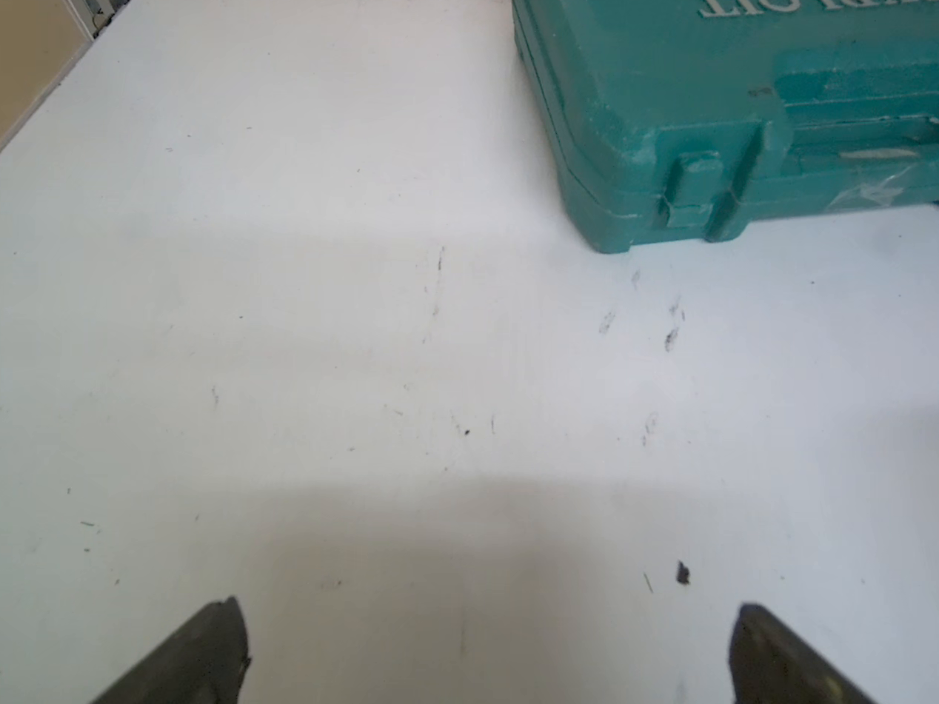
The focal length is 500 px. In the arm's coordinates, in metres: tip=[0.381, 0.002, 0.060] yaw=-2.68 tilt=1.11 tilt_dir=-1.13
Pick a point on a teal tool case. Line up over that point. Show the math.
Teal tool case: at (814, 75)
Spot straight below the gripper: (480, 661)
Offset right in the picture ≈ 0.130 m
Offset up in the picture ≈ 0.180 m
Picture right, in the arm's axes = (cos(yaw), sin(yaw)) = (cos(-2.68), sin(-2.68)) = (-0.895, -0.445)
Picture up, in the arm's axes = (-sin(yaw), cos(yaw)) = (0.445, -0.895)
Move = offset right * picture right + offset up * picture up = 0.130 * (-0.895, -0.445) + 0.180 * (0.445, -0.895) = (-0.036, -0.219) m
New position = tip + move = (0.381, 0.002) + (-0.036, -0.219) = (0.345, -0.217) m
Length of the move = sqrt((-0.036)^2 + (-0.219)^2) = 0.222 m
Already lined up (within 0.02 m)? 0.222 >= 0.02, so no
